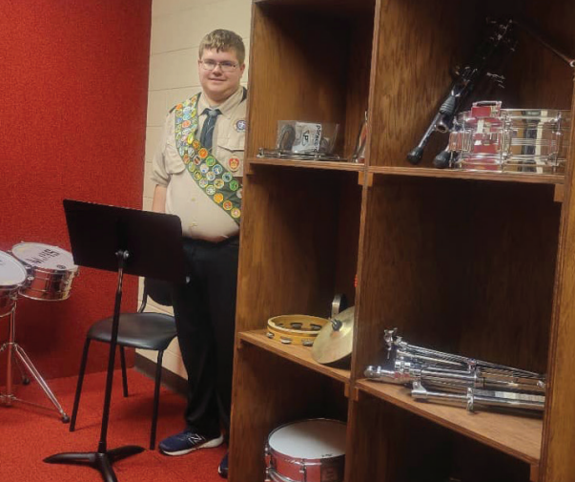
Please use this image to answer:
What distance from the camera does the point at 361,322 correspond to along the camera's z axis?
1725 millimetres

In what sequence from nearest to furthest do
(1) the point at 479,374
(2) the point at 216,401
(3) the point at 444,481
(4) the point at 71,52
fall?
(1) the point at 479,374 → (3) the point at 444,481 → (2) the point at 216,401 → (4) the point at 71,52

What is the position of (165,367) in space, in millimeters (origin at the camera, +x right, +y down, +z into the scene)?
(-665, 691, 3654)

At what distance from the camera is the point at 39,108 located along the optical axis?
3430mm

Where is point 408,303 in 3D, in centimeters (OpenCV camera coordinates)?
(33, 17, 182)

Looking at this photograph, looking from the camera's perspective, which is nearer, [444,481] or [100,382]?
[444,481]

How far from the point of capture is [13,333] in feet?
10.5

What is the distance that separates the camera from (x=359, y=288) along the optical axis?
171 centimetres

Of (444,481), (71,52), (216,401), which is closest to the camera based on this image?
(444,481)

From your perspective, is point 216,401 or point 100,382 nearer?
point 216,401

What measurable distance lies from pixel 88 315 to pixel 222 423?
3.77 feet

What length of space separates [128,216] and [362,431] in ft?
3.73

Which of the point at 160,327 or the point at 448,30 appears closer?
the point at 448,30

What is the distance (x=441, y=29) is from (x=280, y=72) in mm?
574

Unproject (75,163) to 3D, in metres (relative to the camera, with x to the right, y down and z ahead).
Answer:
(-1.13, -0.41, 3.58)

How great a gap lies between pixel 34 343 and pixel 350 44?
7.62 ft

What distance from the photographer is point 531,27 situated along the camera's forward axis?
1.73 m

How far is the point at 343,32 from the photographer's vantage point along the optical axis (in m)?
2.30

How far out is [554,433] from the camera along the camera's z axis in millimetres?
1311

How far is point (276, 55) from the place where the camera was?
2.13 metres

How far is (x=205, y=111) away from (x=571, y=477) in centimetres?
190

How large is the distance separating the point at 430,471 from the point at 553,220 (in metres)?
0.82

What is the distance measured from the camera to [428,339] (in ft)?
6.19
